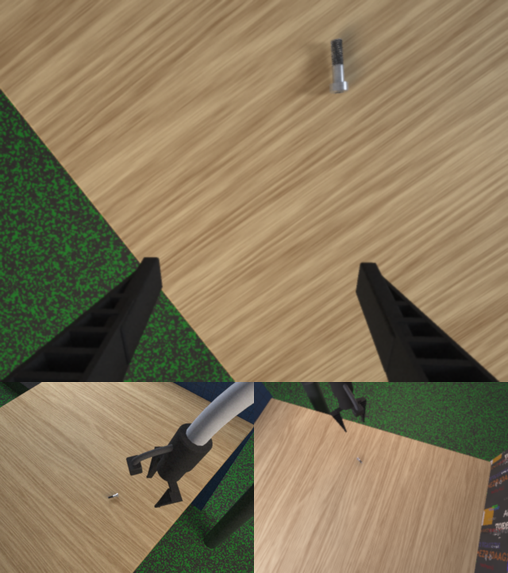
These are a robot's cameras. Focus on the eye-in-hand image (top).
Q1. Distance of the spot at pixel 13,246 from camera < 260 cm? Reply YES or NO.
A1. YES

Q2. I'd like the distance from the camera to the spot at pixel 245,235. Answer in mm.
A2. 243 mm

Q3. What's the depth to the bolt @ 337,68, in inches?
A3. 8.7 in

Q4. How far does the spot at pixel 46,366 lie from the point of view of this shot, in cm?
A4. 9.7 cm

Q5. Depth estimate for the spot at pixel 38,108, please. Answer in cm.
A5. 22.9 cm

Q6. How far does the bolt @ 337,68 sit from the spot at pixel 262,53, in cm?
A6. 5.1 cm

